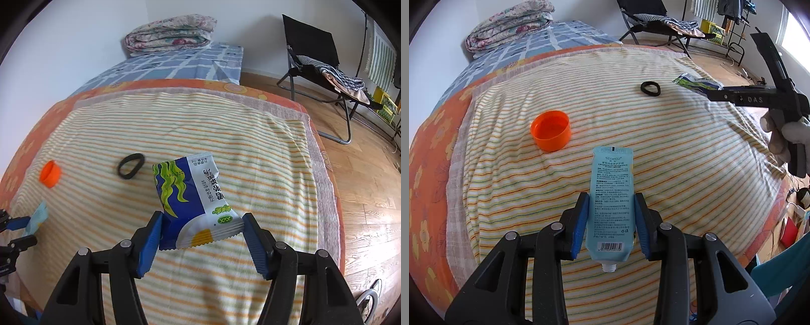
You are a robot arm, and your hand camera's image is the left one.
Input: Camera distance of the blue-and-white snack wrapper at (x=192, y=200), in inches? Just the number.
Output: 4.6
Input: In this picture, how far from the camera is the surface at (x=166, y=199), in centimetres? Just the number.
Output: 12.1
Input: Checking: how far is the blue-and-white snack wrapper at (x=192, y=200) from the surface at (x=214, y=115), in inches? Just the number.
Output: 7.0
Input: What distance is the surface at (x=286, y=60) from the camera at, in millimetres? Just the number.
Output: 1041
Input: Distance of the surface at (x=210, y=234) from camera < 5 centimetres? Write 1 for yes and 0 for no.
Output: 0
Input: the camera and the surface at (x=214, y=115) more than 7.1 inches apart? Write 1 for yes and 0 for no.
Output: 1
